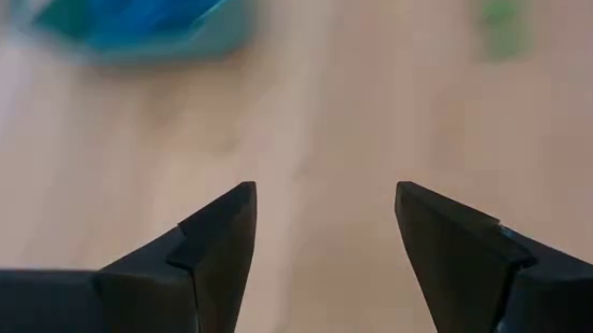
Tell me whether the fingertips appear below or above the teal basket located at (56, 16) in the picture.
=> below
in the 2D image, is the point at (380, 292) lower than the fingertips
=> yes
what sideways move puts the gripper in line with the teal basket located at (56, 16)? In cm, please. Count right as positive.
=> -18.8
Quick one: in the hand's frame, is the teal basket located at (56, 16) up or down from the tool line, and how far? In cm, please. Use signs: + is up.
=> 5.6
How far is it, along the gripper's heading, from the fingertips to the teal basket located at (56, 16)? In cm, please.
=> 17.6
